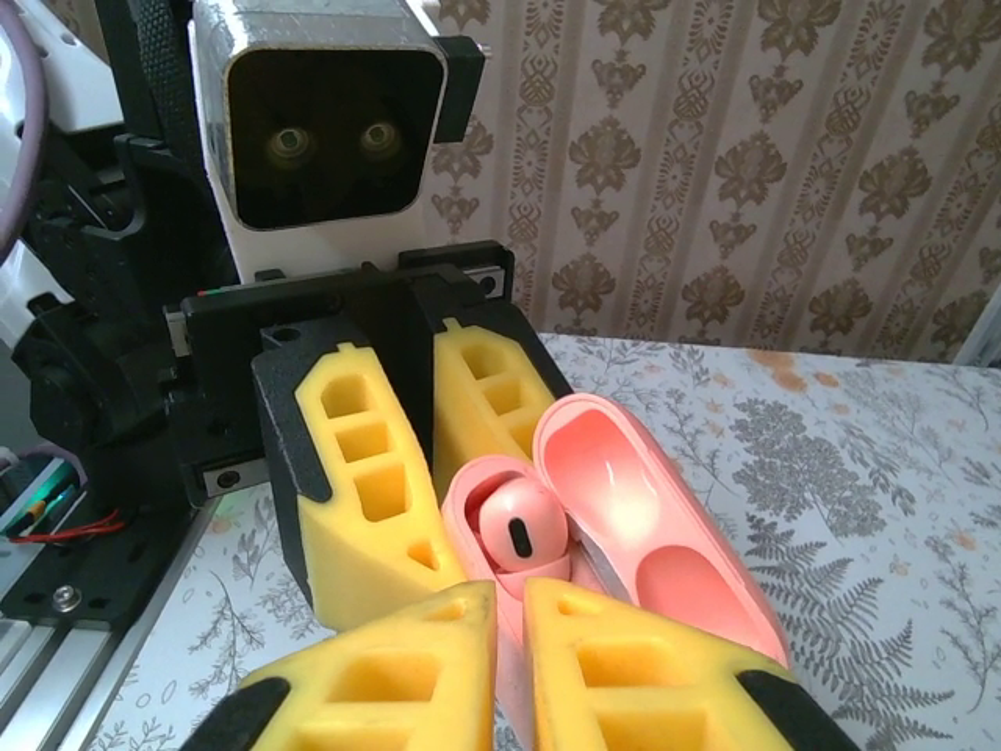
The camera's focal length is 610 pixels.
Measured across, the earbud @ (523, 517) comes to 1.5 centimetres.
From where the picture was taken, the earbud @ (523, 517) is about 10.2 centimetres away.
